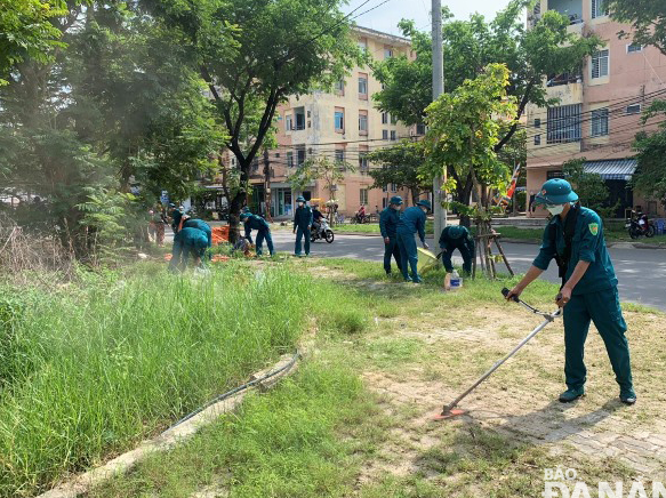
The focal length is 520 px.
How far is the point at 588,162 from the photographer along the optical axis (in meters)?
25.9

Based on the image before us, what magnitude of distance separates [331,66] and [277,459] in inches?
645

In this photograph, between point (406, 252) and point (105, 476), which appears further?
point (406, 252)

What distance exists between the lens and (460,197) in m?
19.9

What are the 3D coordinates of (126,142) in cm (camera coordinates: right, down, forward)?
(-439, -227, 1096)

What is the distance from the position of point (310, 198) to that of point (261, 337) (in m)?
34.7

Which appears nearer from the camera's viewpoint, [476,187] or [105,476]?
[105,476]

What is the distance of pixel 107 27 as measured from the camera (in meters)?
9.91

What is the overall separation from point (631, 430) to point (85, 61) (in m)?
10.3

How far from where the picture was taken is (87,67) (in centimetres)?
981

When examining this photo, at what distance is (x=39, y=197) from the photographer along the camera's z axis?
912 cm

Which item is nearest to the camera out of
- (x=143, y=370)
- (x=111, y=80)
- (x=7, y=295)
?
(x=143, y=370)

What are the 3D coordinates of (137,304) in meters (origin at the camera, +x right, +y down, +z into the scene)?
(-1.78, 0.50, 4.73)

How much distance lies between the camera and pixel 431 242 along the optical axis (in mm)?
17771

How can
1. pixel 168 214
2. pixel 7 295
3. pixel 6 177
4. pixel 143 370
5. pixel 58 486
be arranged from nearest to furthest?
pixel 58 486 → pixel 143 370 → pixel 7 295 → pixel 6 177 → pixel 168 214

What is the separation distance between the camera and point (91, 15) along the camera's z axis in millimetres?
9899

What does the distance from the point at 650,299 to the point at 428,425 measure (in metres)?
6.02

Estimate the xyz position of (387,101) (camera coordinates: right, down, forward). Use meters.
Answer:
(2.20, -5.94, 20.62)

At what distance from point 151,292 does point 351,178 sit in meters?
36.1

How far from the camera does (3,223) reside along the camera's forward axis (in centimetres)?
776

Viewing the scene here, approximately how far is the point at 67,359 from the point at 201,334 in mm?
1080

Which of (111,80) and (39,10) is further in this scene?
(111,80)

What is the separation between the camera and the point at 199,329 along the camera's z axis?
457 cm
